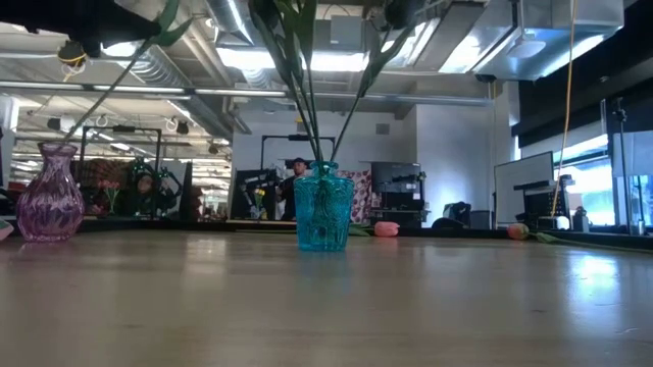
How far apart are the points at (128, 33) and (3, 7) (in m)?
0.121
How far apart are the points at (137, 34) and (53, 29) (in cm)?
9.1
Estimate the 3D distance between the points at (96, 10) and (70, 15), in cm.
4.6
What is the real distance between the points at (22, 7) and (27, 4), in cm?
0.6
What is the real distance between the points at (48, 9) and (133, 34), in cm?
8.7
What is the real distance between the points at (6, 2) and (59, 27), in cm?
4.9
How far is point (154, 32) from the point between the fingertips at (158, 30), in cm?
1.1
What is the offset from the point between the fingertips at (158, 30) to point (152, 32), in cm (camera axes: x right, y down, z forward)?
-0.3, 0.7, -1.0
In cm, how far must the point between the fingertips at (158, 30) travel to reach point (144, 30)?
2.2
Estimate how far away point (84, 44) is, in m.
0.474
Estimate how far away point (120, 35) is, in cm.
43.9
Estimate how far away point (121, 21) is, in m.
0.437
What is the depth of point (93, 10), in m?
0.404
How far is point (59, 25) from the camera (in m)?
0.407
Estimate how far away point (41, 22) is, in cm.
39.9
